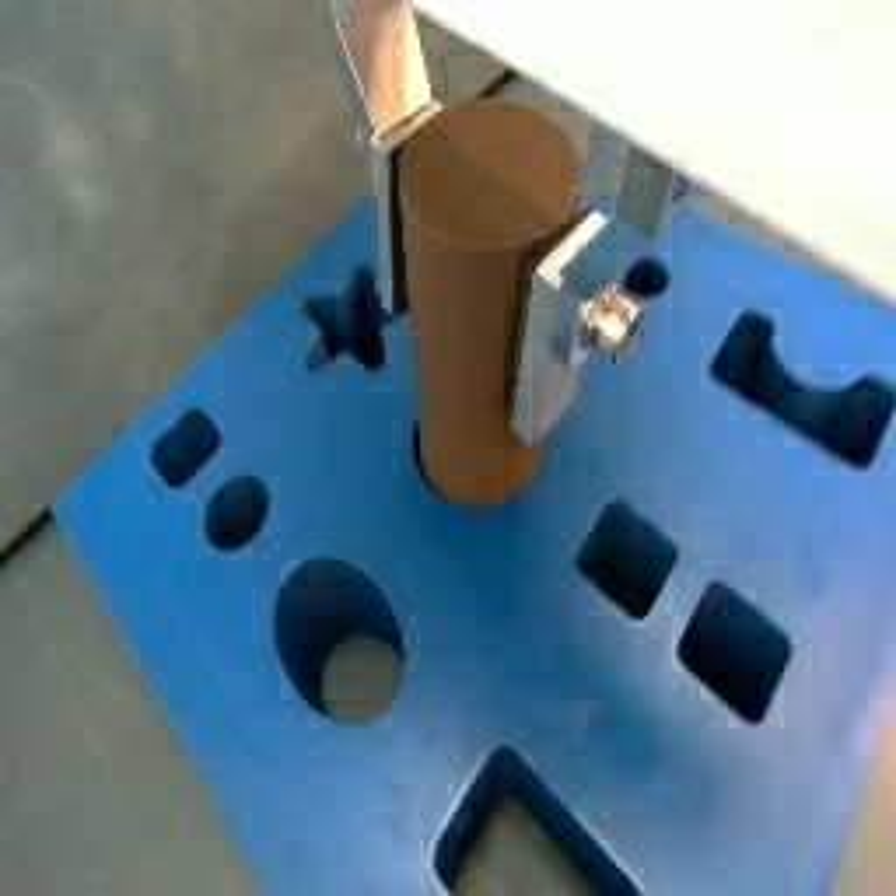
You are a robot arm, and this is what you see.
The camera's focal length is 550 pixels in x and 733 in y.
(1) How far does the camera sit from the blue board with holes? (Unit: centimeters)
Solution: 14.5 centimeters
